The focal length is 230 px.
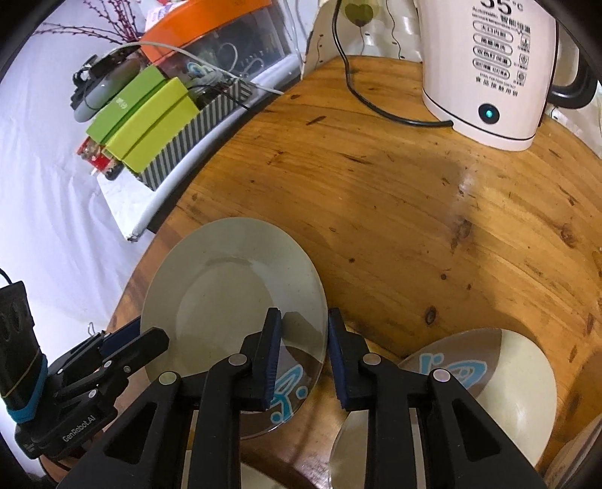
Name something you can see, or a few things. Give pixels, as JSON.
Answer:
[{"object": "white electric kettle", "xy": [489, 67]}]

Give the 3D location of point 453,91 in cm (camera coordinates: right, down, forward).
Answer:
(13.5, -14.4, 13.1)

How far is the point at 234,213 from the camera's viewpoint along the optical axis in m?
0.200

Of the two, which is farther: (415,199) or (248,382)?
(415,199)

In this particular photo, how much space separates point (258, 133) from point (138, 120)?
0.628ft

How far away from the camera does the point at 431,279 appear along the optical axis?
0.418 feet

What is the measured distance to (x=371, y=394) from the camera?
0.210ft

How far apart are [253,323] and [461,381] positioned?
12.7 cm

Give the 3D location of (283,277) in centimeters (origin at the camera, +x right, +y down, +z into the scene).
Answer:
(-1.0, 1.3, 13.3)

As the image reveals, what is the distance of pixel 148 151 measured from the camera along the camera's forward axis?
26.8 centimetres

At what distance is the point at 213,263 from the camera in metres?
0.158

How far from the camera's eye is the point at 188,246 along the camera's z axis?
0.534 ft

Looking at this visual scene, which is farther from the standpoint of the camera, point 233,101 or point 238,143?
point 233,101

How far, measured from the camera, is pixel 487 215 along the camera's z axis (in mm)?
127

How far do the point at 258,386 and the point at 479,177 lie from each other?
0.674ft

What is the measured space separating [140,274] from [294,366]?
21.4 cm

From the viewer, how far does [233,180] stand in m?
0.220

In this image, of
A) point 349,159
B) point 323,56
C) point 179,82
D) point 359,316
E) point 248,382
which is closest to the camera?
point 248,382
